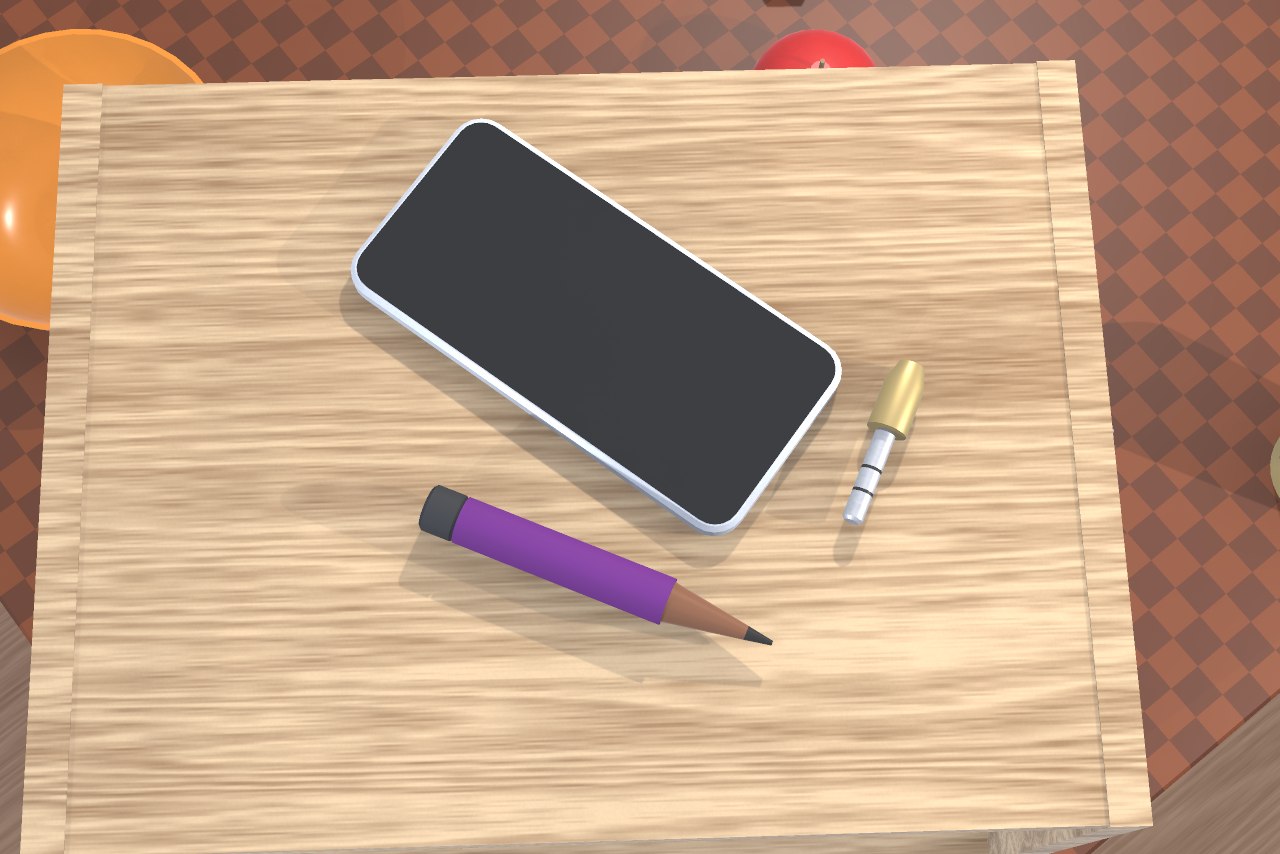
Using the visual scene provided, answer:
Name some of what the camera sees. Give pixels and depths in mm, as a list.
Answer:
- phone [597, 325]: 578 mm

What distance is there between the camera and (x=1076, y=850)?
0.923 meters

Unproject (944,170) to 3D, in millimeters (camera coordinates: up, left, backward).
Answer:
(81, -96, -601)

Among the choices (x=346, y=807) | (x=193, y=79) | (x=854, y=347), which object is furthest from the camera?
(x=193, y=79)

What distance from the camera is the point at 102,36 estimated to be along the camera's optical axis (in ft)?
3.208

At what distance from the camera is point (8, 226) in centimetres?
99.9

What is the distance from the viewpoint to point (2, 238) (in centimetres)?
99.4

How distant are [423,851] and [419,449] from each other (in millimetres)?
216

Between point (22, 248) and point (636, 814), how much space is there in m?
0.590

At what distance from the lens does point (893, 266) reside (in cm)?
59.2

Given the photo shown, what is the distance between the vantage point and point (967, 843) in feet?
2.389

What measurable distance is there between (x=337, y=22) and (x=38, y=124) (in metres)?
0.168

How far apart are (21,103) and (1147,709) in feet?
2.146

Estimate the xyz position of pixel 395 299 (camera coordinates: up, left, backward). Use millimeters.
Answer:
(39, 74, -579)

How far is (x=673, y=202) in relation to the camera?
598 millimetres

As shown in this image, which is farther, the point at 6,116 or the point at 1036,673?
the point at 6,116

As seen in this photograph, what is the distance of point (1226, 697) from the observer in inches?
37.16

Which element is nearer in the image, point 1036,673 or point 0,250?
point 1036,673
